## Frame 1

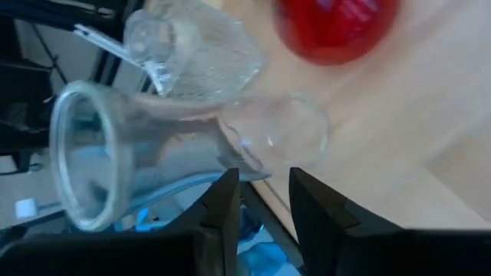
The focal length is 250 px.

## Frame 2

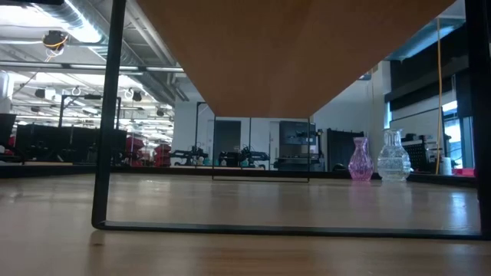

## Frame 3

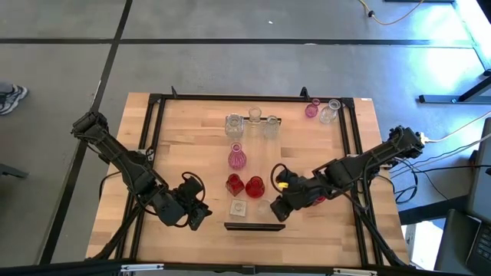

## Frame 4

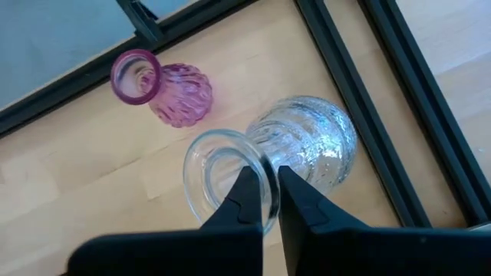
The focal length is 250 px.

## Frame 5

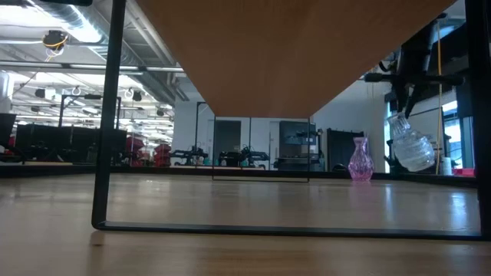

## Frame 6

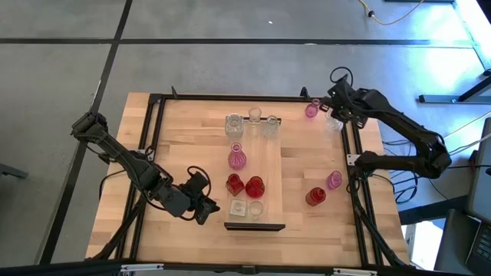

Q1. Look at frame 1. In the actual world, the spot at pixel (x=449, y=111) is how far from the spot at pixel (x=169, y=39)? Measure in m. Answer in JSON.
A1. {"value_m": 0.166}

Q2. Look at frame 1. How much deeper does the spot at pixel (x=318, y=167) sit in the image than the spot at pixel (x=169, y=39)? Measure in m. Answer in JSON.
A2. {"value_m": 0.036}

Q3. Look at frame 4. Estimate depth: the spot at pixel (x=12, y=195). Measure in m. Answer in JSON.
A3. {"value_m": 0.324}

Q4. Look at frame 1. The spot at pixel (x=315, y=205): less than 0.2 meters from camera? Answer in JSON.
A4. {"value": true}

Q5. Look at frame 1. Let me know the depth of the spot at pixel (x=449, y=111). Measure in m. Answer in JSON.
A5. {"value_m": 0.137}

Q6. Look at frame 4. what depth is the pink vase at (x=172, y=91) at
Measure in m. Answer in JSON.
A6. {"value_m": 0.214}

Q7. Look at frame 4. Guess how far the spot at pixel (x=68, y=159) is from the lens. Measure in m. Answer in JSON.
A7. {"value_m": 0.309}

